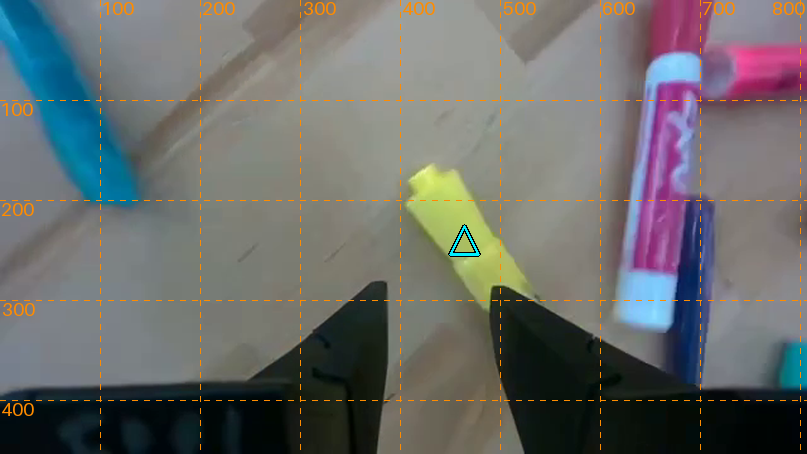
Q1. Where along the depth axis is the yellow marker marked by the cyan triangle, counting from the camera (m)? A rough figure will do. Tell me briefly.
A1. Somewhere near 0.12 metres.

